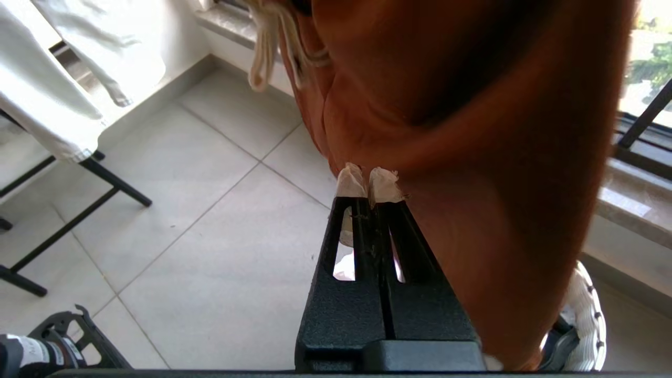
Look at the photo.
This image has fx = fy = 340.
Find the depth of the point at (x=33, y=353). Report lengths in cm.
approx. 41.1 centimeters
